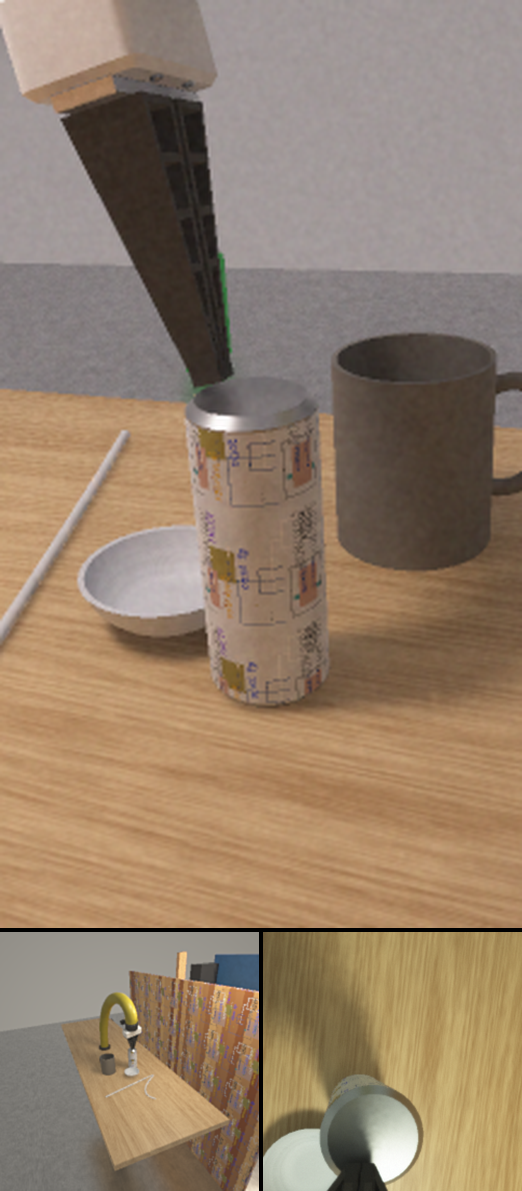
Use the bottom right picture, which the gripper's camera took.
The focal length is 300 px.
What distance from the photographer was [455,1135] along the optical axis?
29.2 cm

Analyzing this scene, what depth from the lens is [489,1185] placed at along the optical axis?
0.978 ft

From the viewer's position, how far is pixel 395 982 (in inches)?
11.12

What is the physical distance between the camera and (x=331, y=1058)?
0.27 m

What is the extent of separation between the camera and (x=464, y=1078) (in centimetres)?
29.3

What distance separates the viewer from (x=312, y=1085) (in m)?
0.27

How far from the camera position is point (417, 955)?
0.938ft

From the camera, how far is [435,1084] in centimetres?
28.9

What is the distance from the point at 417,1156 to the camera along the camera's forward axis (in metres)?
0.15
